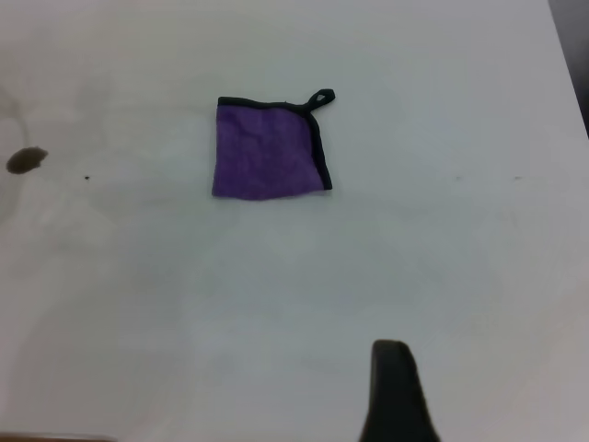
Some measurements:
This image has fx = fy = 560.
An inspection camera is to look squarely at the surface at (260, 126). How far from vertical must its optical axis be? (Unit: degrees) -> 7 degrees
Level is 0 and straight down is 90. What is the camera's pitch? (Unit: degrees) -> 61 degrees
